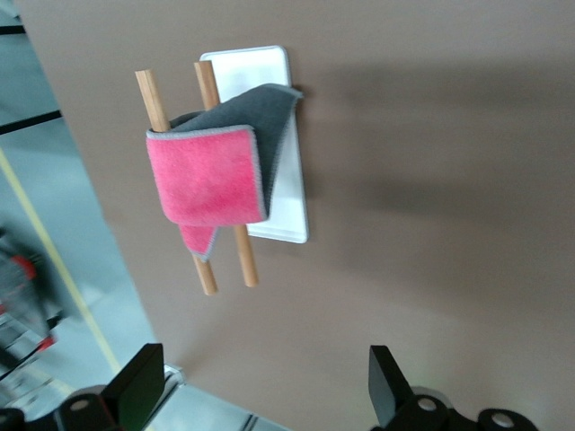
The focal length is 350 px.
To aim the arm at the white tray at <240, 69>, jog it 0.04 m to the left and 0.21 m up.
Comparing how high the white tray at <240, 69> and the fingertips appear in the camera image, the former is higher.
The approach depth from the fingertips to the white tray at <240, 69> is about 0.24 m.
